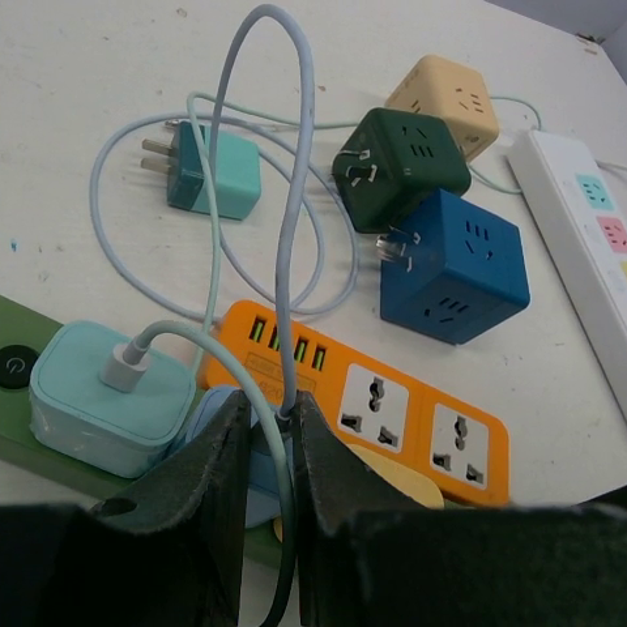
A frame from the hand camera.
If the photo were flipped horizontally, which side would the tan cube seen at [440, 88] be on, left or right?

left

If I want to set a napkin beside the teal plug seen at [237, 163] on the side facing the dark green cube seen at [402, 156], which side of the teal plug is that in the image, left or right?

right

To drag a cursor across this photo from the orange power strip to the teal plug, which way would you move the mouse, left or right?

left

